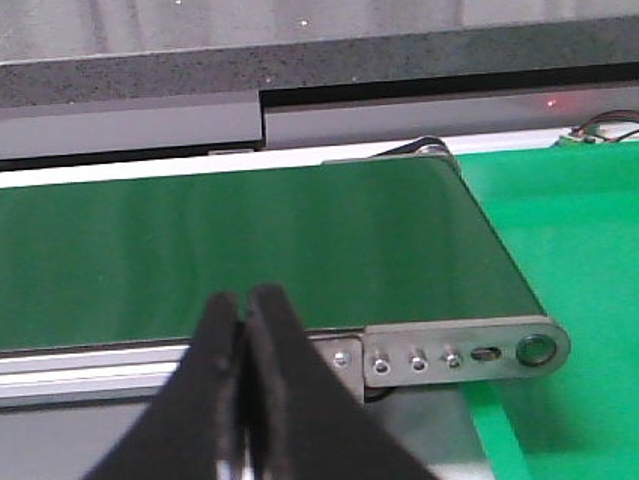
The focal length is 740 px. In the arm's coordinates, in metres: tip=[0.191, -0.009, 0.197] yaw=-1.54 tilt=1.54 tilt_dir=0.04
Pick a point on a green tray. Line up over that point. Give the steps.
Green tray: pixel (611, 229)
Going straight down, the gripper lands: below the picture
Error right in the picture ≈ 0.218 m
Error up in the picture ≈ 0.318 m
Picture right, in the arm's axes = (cos(yaw), sin(yaw)) = (cos(-1.54), sin(-1.54)) = (0.031, -1.000)
Picture up, in the arm's axes = (-sin(yaw), cos(yaw)) = (1.000, 0.031)
Move = error right × picture right + error up × picture up = 0.218 × (0.031, -1.000) + 0.318 × (1.000, 0.031) = (0.325, -0.208) m
New position = tip + move = (0.191, -0.009) + (0.325, -0.208) = (0.516, -0.217) m
Distance to move = √(0.325² + (-0.208)²) = 0.386 m
Lined up before the move (within 0.02 m)? 0.386 ≥ 0.02, so no
